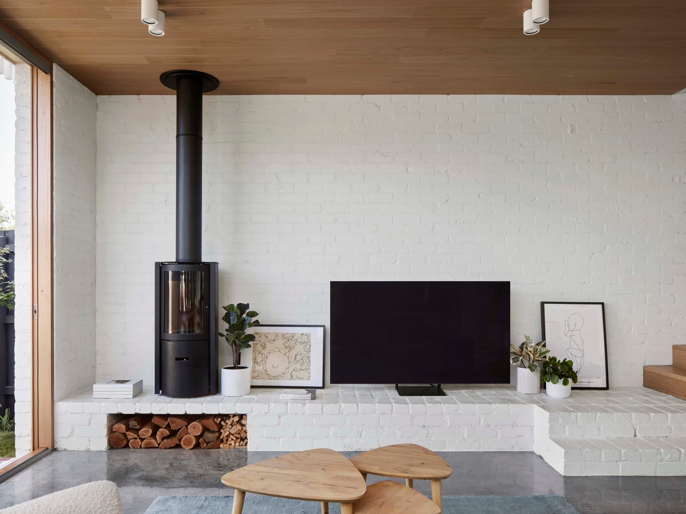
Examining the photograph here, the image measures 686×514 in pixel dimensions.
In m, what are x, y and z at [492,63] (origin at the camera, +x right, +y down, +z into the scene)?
(1.03, -1.34, 3.47)

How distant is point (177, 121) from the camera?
3.67 metres

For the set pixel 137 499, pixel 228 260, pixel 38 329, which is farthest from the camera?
pixel 228 260

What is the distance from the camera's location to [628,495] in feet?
9.27

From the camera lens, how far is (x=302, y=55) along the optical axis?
130 inches

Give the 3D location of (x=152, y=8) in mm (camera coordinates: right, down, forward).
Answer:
(-999, -1305, 2589)

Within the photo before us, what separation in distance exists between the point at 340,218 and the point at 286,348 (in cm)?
113

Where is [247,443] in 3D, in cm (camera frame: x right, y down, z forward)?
(-67, 130, 345)

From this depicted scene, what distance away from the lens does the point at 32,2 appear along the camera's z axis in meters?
2.67

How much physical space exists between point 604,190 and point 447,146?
4.31 ft

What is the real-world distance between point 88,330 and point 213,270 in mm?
1109

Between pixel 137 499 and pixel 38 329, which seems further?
pixel 38 329

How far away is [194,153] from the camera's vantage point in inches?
144

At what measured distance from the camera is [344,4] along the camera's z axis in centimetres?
272

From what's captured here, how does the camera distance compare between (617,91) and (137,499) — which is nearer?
(137,499)

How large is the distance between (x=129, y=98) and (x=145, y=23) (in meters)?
1.37

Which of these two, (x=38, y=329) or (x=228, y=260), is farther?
(x=228, y=260)

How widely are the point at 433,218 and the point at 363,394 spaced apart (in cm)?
149

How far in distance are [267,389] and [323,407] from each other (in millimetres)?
605

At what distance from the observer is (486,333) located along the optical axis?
3.79m

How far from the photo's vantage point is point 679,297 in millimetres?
4029

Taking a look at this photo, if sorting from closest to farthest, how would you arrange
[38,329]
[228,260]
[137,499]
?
1. [137,499]
2. [38,329]
3. [228,260]

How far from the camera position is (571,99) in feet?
13.4
